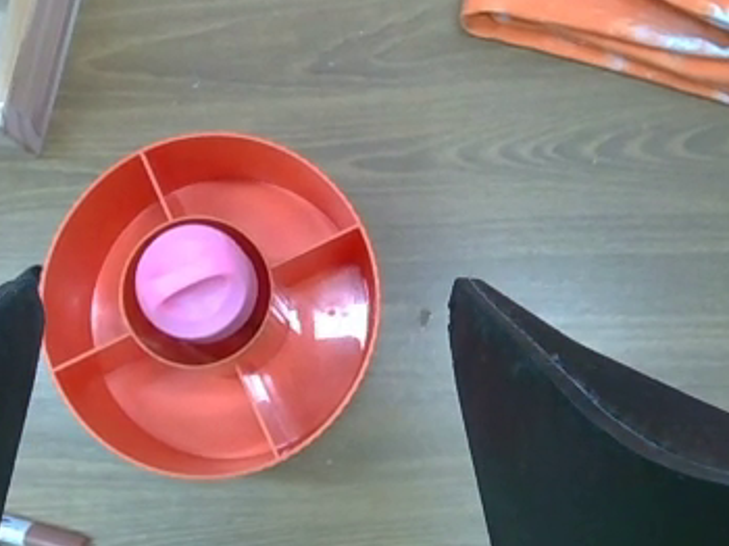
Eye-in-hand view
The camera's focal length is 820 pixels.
the spot at <67, 38> camera range (inches): 18.5
the spot at <605, 538> observed depth (inches): 3.4
the spot at <713, 292> camera depth (inches): 17.2
estimated depth of the spot at <209, 484> (inches): 17.0
viewer distance to the spot at <698, 113> (inches): 17.8
distance from camera to the spot at <700, 3> (inches): 16.7
